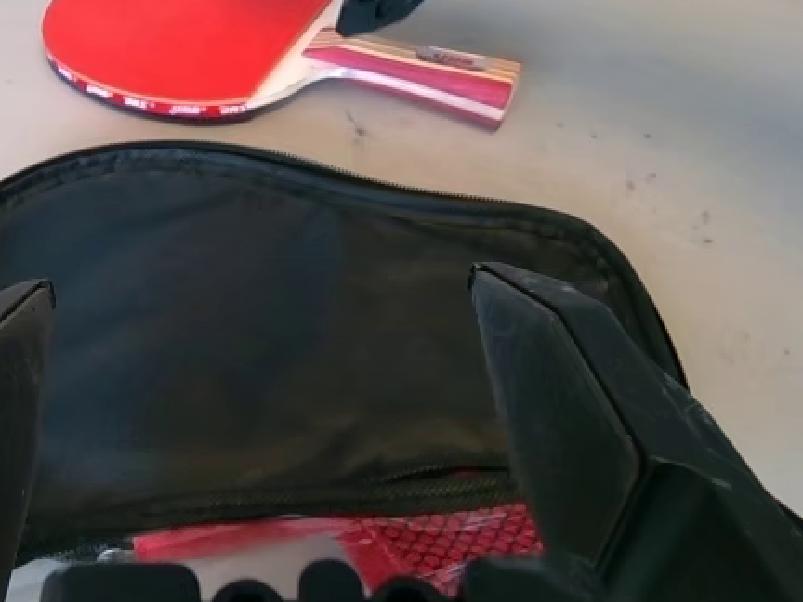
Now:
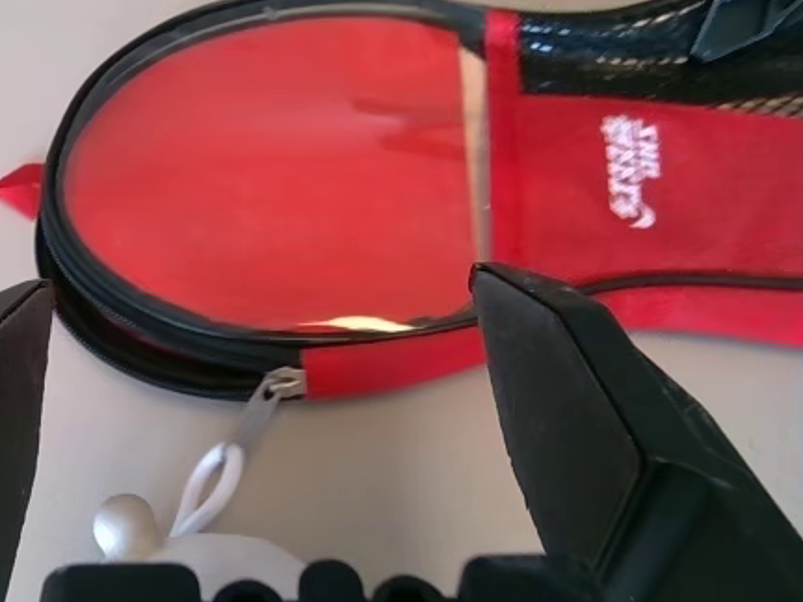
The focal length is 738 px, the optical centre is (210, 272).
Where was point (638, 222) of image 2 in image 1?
hidden
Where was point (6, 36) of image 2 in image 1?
out of view
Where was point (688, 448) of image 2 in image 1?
on the gripper
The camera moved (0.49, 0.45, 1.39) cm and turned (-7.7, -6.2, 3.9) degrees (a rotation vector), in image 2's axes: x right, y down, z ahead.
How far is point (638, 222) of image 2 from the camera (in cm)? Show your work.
In image 1: hidden, so can't triangulate
Depth by eye ≈ 22.0 cm
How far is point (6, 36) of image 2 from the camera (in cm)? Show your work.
In image 1: out of view, so can't triangulate
Depth by eye ≈ 34.2 cm
